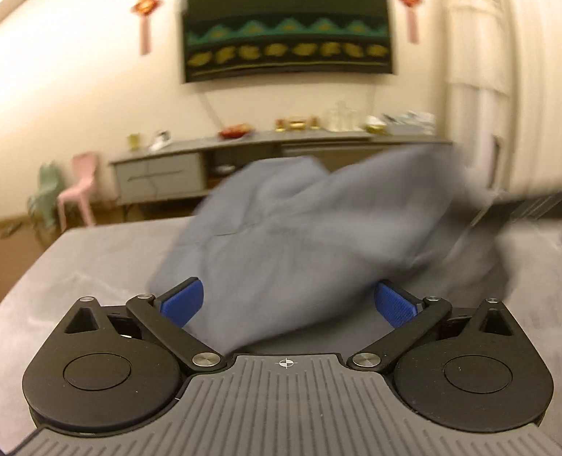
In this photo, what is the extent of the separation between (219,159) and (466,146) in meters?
1.867

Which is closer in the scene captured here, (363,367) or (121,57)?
(363,367)

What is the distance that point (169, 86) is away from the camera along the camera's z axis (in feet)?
5.739

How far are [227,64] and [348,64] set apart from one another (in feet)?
2.828

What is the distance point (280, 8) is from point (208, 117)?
0.981 meters

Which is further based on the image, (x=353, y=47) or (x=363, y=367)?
(x=353, y=47)

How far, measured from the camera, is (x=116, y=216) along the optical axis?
2.046 meters

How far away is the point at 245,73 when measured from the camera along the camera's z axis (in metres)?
1.696

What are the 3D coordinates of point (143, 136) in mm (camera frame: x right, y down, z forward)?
(-1095, -719, 1896)

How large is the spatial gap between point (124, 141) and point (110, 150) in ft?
0.519

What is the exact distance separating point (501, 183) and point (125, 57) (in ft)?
10.571

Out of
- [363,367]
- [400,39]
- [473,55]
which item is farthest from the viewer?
[400,39]

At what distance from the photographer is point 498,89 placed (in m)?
1.447

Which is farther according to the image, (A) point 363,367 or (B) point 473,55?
(B) point 473,55

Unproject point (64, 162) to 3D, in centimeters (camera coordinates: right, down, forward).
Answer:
(-199.7, -58.4, 187.5)

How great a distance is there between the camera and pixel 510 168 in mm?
1614

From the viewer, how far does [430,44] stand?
1699mm

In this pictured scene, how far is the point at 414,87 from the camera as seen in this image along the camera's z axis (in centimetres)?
187.6

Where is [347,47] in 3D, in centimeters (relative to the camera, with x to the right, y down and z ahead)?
(47.6, -130.6, 163.7)

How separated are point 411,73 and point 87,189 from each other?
287.1 cm

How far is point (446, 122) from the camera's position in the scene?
5.788ft

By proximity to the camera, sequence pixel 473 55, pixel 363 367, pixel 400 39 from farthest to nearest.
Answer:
pixel 400 39 > pixel 473 55 > pixel 363 367

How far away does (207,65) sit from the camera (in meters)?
1.626
